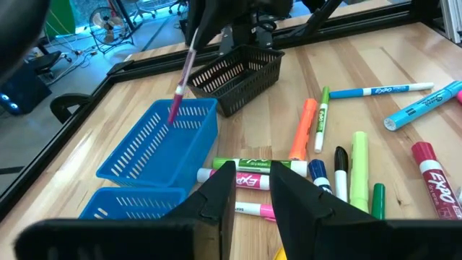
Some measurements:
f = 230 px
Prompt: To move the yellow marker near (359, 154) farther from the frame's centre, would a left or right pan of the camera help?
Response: left

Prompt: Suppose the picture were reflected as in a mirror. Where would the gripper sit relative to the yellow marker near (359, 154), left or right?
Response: right

